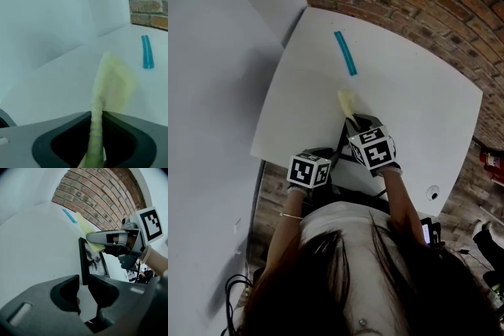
Estimate the distance that separates the surface at <11, 62> and the surface at <49, 45>.
A: 16.3 centimetres B: 30.9 centimetres
A

Okay, the surface at <77, 16> versus the surface at <84, 33>: which one's closer to the camera?
A: the surface at <84, 33> B: the surface at <77, 16>
B

Is the surface at <57, 51> further away from the camera than the surface at <116, 46>?
A: No B: Yes
B

How far does the camera sit from the surface at <11, 62>?
A: 32.9 centimetres B: 15.4 centimetres
A

distance camera the surface at <49, 45>
A: 16.5 centimetres B: 8.0 centimetres C: 33.9 centimetres D: 3.9 centimetres
C

